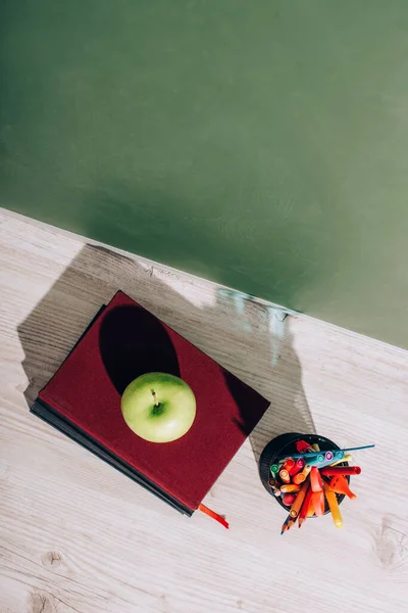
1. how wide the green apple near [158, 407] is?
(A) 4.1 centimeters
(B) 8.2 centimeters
B
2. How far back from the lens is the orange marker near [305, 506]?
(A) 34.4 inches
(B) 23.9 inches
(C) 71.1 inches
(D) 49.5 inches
A
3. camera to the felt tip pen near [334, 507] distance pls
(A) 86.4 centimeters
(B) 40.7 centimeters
A
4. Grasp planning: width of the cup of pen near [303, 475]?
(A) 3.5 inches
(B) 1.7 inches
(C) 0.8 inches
A
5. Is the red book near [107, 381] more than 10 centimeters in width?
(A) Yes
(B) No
A
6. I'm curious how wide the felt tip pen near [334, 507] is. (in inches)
0.4 inches.
